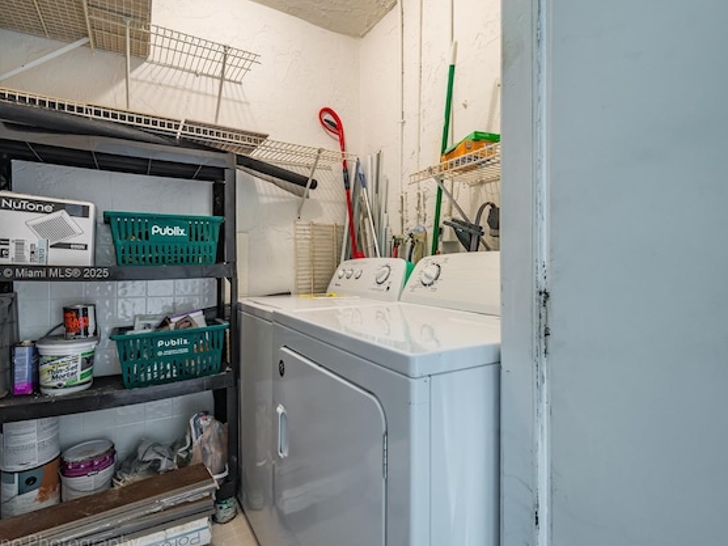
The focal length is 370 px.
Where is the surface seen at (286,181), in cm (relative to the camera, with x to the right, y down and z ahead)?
(-47, -56, 221)

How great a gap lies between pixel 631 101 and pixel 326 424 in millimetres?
905

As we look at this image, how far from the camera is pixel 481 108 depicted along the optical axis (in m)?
1.68

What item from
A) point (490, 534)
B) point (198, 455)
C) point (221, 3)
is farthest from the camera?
point (221, 3)

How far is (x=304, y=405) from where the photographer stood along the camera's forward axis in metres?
1.06

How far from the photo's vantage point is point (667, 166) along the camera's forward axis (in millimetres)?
517

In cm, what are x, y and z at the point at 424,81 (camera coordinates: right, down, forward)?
(34, -107, 205)

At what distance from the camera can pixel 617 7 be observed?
560 mm

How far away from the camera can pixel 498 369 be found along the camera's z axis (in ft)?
2.60

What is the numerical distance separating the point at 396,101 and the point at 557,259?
1919 millimetres

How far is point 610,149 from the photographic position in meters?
0.58

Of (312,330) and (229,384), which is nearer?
(312,330)

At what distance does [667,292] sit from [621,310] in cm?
7

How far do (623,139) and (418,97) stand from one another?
5.71ft

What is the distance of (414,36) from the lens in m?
2.12

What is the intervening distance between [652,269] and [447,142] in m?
1.44

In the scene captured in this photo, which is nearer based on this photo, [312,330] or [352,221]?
[312,330]

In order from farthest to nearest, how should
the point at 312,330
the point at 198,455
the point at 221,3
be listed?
1. the point at 221,3
2. the point at 198,455
3. the point at 312,330

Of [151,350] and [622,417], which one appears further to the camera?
[151,350]

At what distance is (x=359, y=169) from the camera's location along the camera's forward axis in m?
2.48

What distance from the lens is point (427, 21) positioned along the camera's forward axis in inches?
79.5

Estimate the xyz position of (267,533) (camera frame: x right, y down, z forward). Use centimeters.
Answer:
(-37, 101, 141)

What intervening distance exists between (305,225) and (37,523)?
1803 mm
